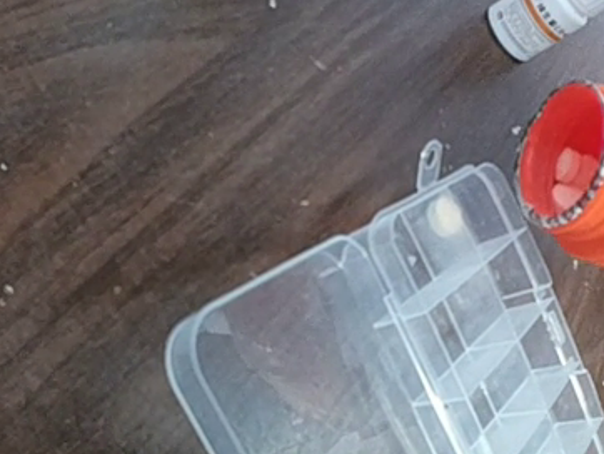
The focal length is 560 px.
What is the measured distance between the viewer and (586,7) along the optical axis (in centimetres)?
22.0

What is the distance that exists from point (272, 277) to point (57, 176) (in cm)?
5.5

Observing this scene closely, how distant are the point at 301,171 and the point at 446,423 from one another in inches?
3.11

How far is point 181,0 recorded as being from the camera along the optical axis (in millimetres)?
146

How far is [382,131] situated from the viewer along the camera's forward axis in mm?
177

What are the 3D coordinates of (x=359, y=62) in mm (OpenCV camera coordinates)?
(19, -55, 181)

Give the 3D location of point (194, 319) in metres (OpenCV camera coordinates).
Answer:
(-0.023, 0.020, 0.120)

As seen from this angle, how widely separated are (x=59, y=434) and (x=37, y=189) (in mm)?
50

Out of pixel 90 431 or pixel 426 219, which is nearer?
pixel 90 431

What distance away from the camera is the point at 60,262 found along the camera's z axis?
10.7 centimetres

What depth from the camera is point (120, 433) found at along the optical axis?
0.103 meters

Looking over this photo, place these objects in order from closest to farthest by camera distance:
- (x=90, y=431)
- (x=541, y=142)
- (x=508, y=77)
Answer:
(x=90, y=431) → (x=541, y=142) → (x=508, y=77)

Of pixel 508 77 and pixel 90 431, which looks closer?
pixel 90 431

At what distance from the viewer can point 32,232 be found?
0.105 meters

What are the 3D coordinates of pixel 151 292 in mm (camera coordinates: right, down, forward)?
(-32, 14, 116)

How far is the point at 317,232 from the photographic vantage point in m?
0.148

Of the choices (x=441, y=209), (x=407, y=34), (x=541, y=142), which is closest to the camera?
(x=541, y=142)

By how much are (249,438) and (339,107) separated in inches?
3.92

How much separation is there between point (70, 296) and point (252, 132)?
65 millimetres

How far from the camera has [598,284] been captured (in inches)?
9.37

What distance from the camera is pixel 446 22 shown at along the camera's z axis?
0.744 feet

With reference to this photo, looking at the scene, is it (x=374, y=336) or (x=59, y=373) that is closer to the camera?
(x=59, y=373)

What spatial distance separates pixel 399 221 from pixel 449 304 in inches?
1.16
